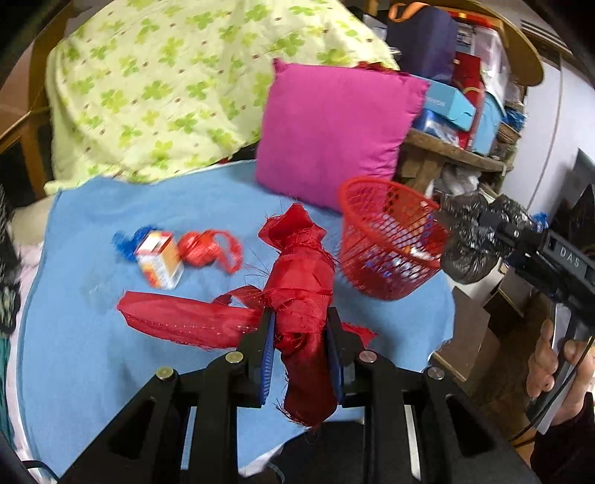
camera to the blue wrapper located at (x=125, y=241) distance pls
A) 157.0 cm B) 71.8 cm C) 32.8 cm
C

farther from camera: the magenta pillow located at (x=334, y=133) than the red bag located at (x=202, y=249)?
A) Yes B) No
A

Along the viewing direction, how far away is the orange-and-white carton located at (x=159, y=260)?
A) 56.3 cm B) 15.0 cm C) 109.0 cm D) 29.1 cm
D

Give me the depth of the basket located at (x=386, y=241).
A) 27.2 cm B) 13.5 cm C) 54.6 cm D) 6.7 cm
A

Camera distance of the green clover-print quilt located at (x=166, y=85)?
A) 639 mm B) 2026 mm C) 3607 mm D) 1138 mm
A

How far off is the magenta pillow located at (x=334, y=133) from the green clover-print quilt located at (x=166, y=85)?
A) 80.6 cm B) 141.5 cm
A

